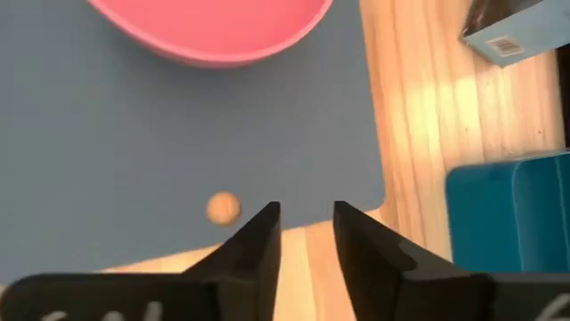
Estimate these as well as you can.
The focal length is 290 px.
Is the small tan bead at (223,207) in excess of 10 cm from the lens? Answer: Yes
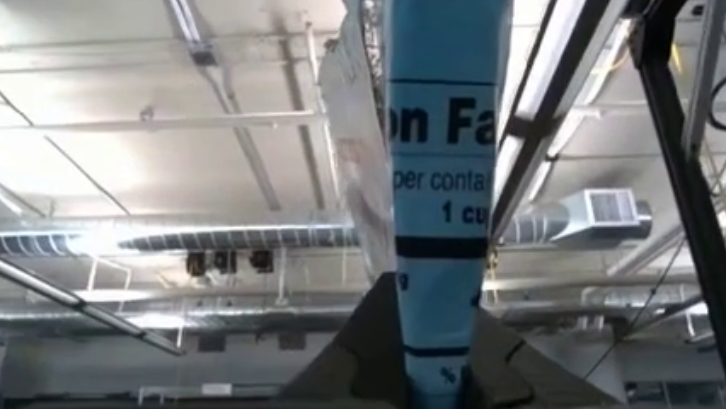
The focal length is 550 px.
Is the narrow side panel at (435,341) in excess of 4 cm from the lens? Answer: Yes
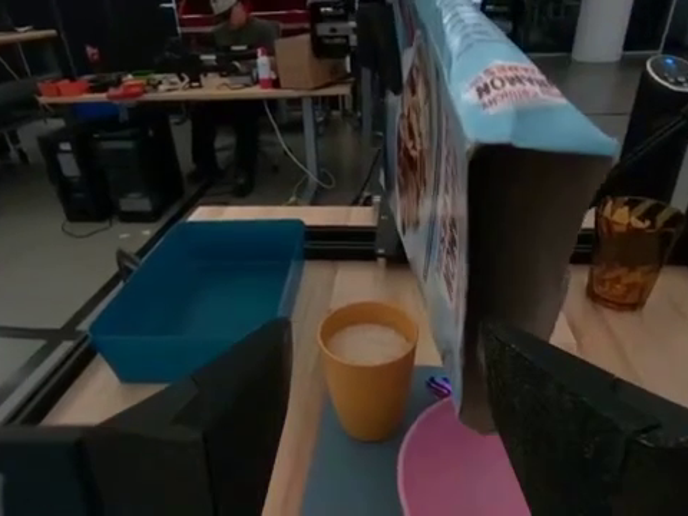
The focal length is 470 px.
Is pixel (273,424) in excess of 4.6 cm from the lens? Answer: Yes
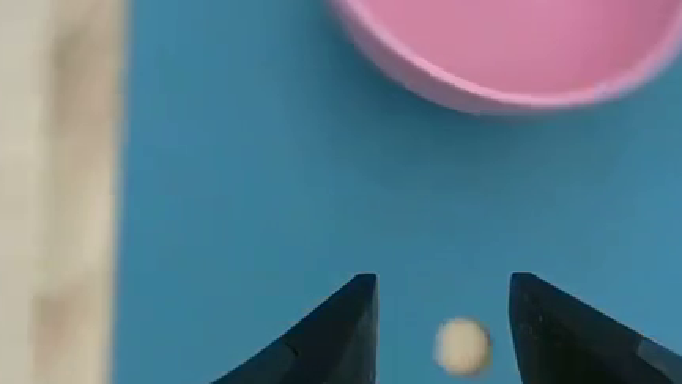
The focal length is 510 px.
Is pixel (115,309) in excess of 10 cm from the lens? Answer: Yes
